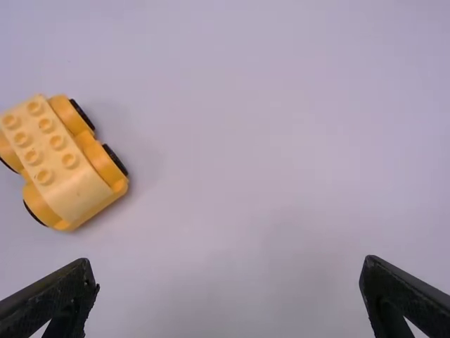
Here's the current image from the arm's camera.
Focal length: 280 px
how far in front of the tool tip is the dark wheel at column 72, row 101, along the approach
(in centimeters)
12 centimeters.
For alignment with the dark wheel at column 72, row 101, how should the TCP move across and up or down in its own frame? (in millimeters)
108 millimeters left / 34 millimeters up.
